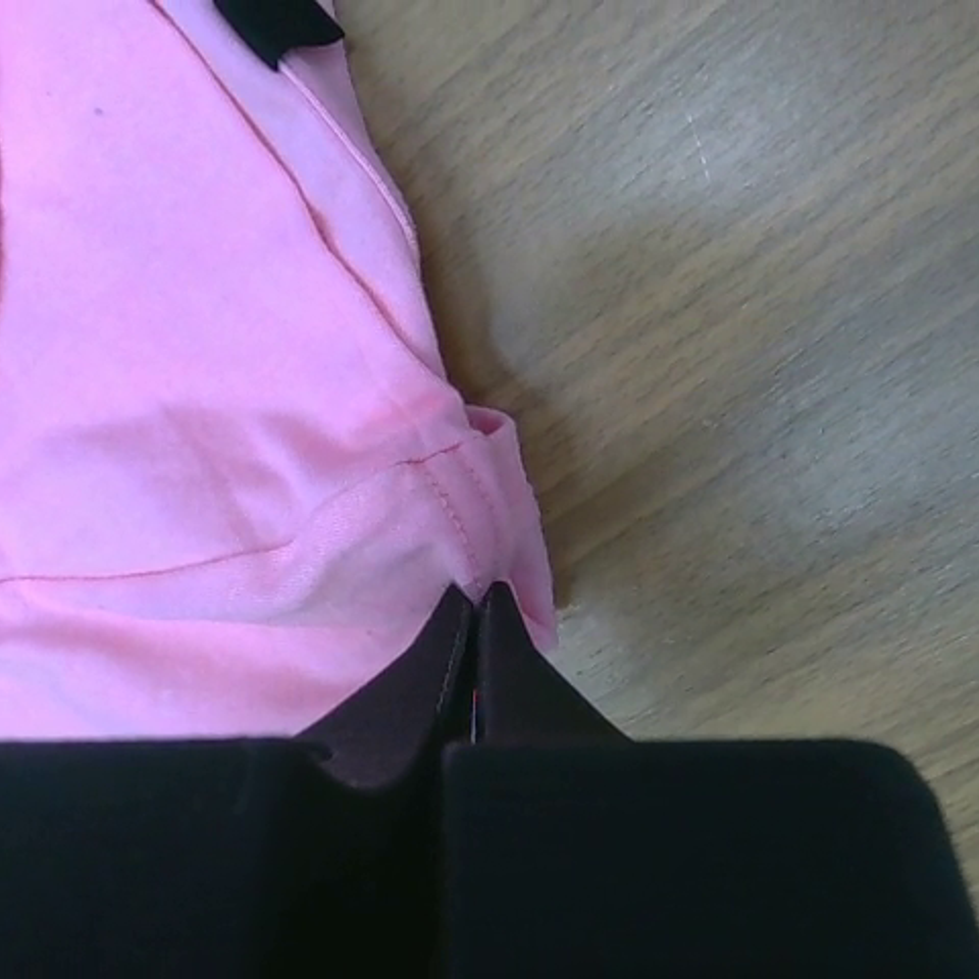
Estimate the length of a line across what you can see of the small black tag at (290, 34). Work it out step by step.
Actual size ≈ 1.8 cm
Edge pixels: (237, 34), (343, 34)
Apparent size = 343 - 237 = 106 px
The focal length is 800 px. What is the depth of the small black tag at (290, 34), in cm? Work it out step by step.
Distance = focal length * actual size / apparent size = 800 * 1.8 / 106 = 13.6 cm
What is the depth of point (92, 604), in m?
0.18
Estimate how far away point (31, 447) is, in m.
0.18
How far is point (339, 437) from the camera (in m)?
0.16
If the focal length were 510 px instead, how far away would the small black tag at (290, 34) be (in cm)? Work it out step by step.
Distance = focal length * actual size / apparent size = 510 * 1.8 / 106 = 8.7 cm
